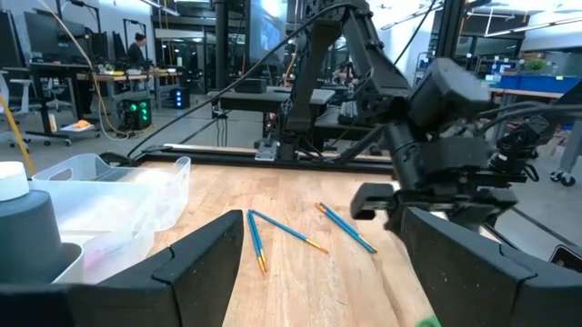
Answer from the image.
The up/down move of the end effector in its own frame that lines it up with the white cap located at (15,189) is 3 cm down.
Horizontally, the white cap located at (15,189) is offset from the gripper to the left.
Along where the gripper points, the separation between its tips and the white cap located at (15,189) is 10 cm.
